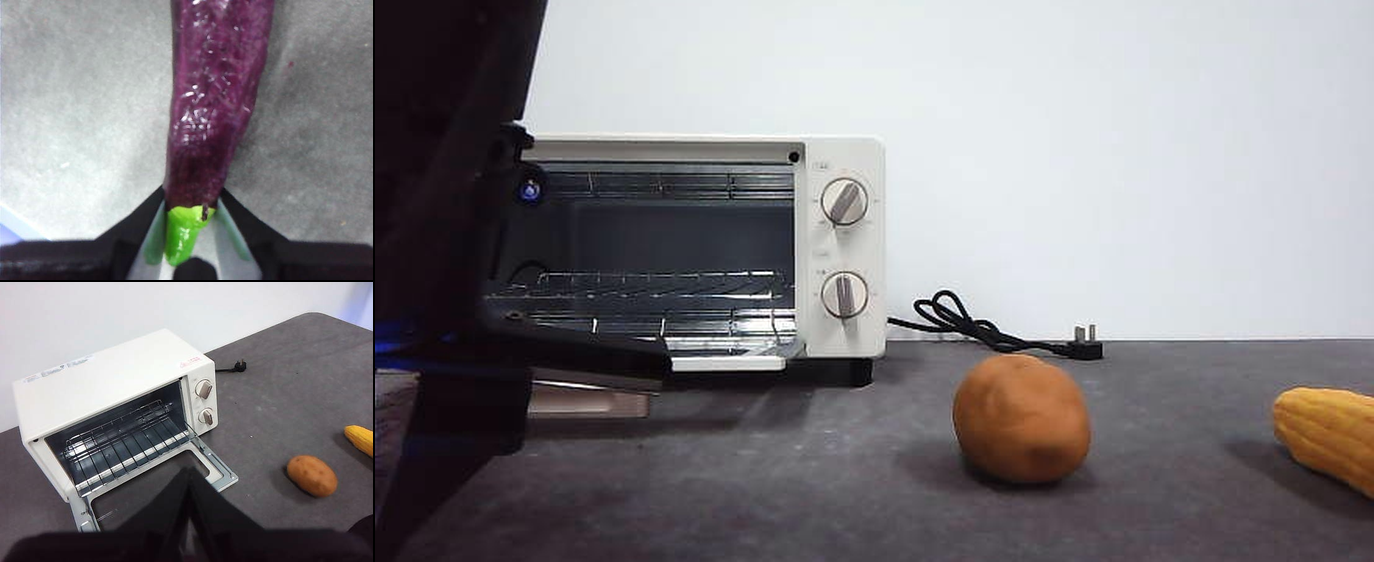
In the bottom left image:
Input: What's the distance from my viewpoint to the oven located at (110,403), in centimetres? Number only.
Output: 47.6
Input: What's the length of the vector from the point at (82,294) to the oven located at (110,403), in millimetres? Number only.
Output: 382
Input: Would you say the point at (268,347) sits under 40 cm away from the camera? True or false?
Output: False
